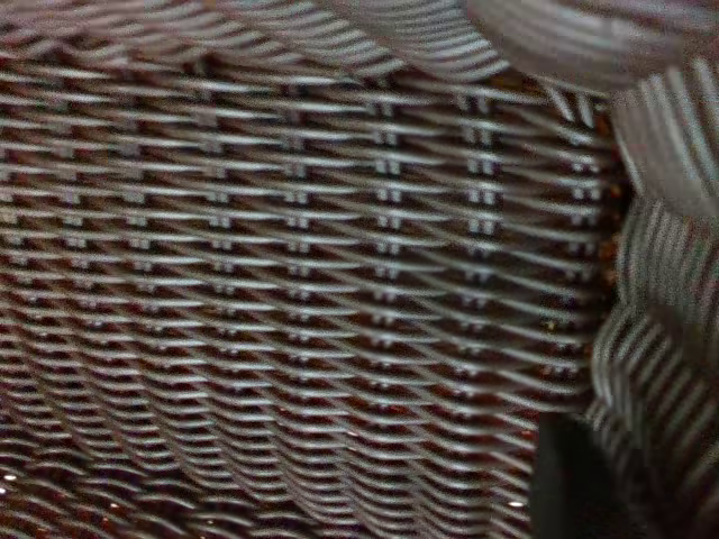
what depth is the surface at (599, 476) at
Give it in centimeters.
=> 10.1
